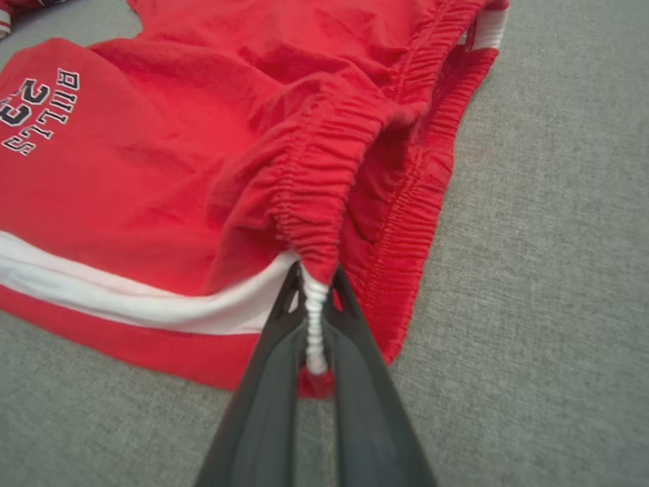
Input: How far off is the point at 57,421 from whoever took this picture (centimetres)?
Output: 10.7 cm
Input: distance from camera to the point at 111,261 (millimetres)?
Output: 127 mm
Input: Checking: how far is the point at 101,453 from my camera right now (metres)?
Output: 0.101 m
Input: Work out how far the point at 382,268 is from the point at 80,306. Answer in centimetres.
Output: 11.5 cm
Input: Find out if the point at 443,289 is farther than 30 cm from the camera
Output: no
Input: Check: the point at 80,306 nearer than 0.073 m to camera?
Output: no
